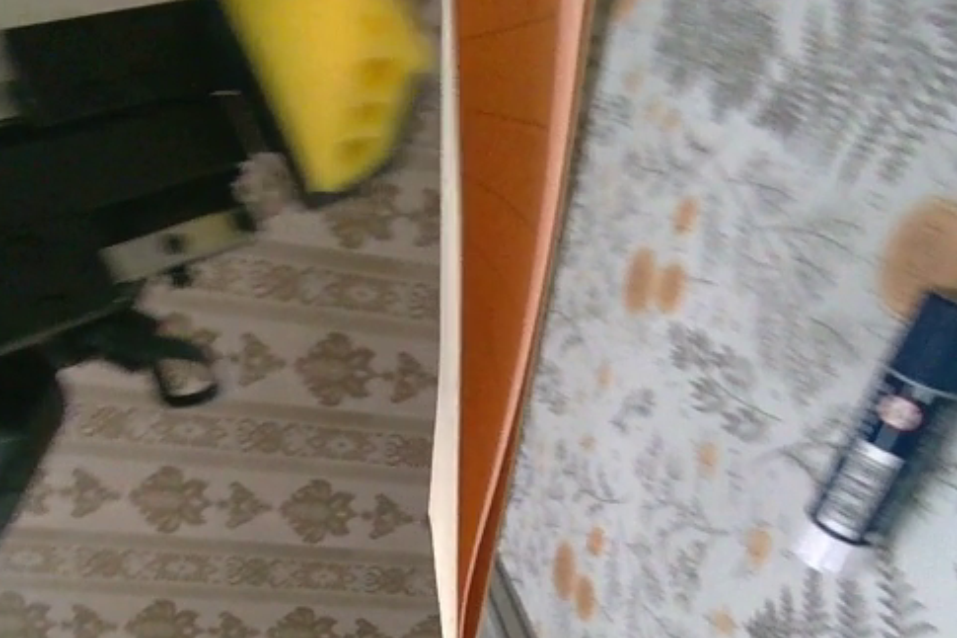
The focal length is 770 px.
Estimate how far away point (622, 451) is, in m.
0.466
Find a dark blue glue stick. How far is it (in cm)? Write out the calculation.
Location: (928, 378)
Edges: (860, 409), (936, 454)
Size in the image = √((936 − 860)² + (454 − 409)²) = 88 px
Real size ≈ 2.6 cm
Depth = focal length × real size / size in the image = 770 × 2.6 / 88 = 22.8 cm
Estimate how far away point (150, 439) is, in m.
0.674
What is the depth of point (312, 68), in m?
0.171
